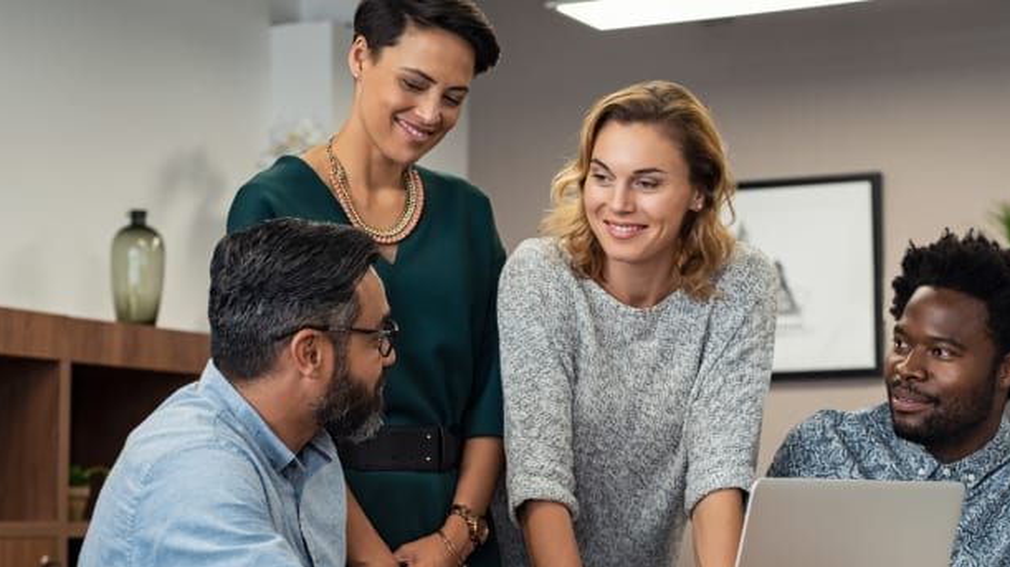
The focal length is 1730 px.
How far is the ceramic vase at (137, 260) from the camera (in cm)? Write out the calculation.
Endpoints: (137, 208), (137, 324)
Physical size ≈ 28.7 cm
Apparent size = 324 - 208 = 116 px
Depth = focal length × physical size / apparent size = 1730 × 28.7 / 116 = 428.0 cm
